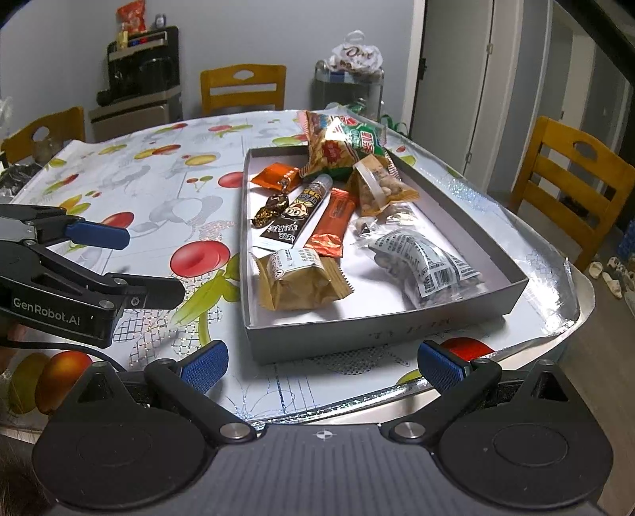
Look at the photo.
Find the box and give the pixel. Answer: (x=381, y=337)
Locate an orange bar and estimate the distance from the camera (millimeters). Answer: (x=331, y=222), 264 mm
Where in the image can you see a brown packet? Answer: (x=295, y=282)
